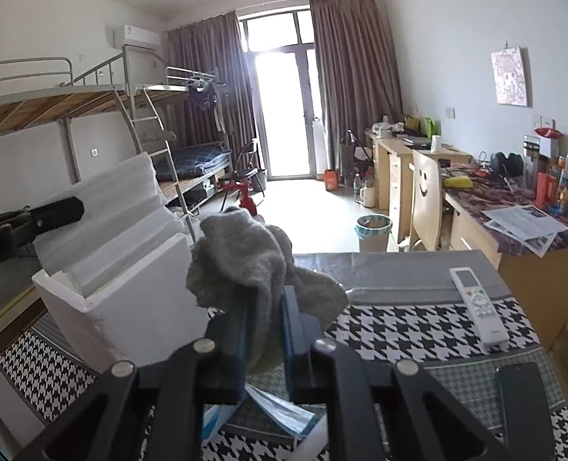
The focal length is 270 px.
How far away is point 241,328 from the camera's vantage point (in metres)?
0.088

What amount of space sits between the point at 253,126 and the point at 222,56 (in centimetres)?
120.1

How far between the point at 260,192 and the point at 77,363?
3.320 metres

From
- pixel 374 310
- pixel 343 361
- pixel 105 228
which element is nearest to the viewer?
pixel 343 361

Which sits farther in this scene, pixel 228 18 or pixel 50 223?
pixel 228 18

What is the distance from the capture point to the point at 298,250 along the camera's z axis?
2138mm

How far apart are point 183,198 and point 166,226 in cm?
215.4

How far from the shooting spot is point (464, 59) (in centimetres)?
125.3

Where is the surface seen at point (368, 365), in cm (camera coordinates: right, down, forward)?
(2.7, 4.2, 7.4)

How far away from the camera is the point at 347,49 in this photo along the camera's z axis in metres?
2.994

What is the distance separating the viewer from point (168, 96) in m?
2.615

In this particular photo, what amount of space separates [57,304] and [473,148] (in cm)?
209.5

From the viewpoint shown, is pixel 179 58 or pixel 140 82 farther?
pixel 179 58

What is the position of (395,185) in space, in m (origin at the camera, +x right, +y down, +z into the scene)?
(0.816, -0.323, 1.827)

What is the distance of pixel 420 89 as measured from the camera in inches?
91.36

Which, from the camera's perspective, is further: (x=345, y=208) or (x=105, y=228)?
(x=345, y=208)

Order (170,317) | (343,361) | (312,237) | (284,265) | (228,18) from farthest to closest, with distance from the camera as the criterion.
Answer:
1. (228,18)
2. (312,237)
3. (170,317)
4. (284,265)
5. (343,361)

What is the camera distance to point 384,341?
337 mm

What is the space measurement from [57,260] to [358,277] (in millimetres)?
459

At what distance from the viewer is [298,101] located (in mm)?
3601

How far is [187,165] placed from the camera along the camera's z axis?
10.346ft

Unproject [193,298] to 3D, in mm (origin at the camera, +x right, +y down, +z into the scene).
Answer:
(-123, 94, 349)

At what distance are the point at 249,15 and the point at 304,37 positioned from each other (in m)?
0.904
